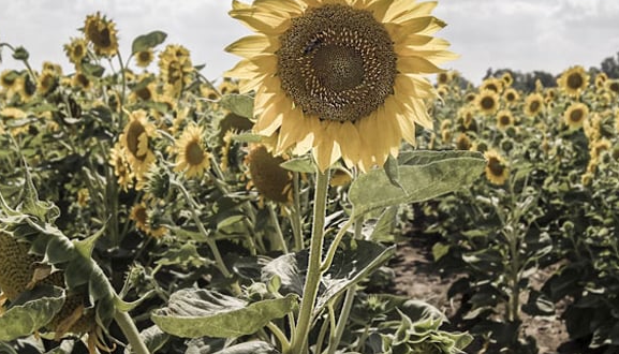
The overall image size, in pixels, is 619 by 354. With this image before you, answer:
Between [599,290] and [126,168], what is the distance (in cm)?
251

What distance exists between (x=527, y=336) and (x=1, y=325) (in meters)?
3.48

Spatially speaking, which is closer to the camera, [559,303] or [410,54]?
[410,54]

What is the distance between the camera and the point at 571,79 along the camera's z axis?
7.17m

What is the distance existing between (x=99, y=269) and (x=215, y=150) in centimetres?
176

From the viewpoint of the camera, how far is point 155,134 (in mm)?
2828

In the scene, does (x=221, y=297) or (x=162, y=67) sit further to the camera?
(x=162, y=67)

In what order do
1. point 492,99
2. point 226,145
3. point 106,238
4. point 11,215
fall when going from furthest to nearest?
point 492,99
point 106,238
point 226,145
point 11,215

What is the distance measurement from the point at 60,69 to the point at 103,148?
4.56m

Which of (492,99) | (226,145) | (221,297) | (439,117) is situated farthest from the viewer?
(439,117)

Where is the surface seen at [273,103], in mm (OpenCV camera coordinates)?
(-62, -126, 1188)

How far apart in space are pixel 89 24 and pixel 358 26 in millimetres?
3809

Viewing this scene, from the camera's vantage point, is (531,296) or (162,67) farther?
(162,67)

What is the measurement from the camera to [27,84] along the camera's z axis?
5.04 meters

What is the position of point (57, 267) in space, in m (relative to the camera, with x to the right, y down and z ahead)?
(-0.39, 0.14, 1.08)

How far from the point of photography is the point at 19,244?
109 cm

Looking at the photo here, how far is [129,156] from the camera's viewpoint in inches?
112

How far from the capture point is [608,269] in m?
3.63

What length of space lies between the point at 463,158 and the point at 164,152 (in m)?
2.40

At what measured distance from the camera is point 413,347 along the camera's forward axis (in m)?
1.24

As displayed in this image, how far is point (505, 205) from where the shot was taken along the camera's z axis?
4.39 meters

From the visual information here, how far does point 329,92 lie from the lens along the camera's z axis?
47.8 inches

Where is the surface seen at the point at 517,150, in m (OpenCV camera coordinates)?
(1.34, -0.17, 4.47)
